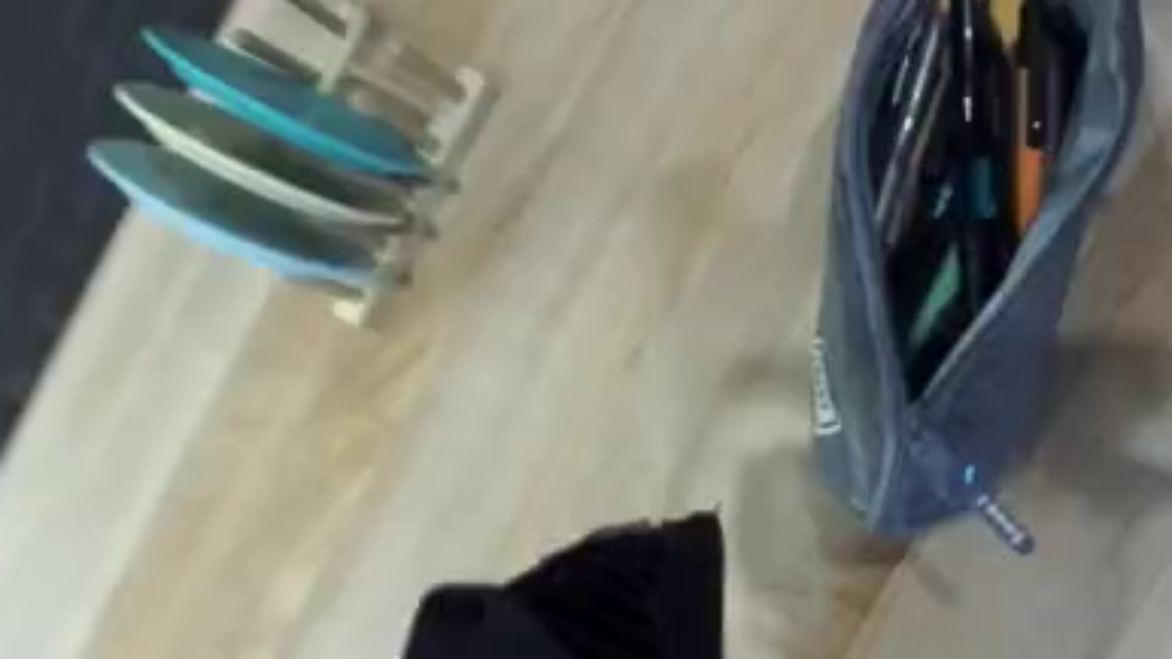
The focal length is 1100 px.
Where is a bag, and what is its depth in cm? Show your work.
Pixel: (912, 450)
Edge pixels: (834, 204), (1075, 253)
Size in the image = √((1075 - 834)² + (253 - 204)²) = 246 px
Actual size ≈ 8.4 cm
Distance from the camera = focal length × actual size / size in the image = 1100 × 8.4 / 246 = 37.6 cm
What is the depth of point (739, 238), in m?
0.485
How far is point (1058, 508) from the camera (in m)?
0.458
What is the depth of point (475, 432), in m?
0.507
